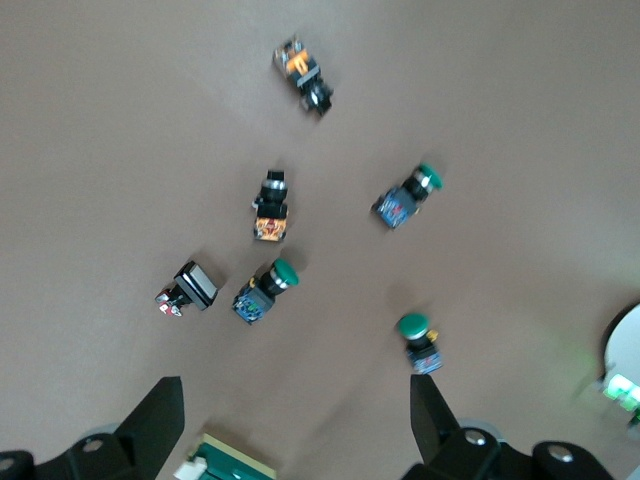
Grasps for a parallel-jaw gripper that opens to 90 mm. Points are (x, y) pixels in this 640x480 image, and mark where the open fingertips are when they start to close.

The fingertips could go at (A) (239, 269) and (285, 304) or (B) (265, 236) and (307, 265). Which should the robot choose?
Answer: A

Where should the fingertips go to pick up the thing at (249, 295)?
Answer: [[245, 269], [281, 302]]

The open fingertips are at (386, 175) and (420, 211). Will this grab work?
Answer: Yes

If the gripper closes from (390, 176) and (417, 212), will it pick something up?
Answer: Yes

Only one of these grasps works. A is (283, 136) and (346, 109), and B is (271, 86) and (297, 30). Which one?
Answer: B

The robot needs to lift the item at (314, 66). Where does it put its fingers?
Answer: [[286, 96], [325, 65]]

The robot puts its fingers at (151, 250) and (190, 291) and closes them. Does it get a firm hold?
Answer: No

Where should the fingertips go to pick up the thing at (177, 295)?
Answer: [[168, 273], [203, 314]]

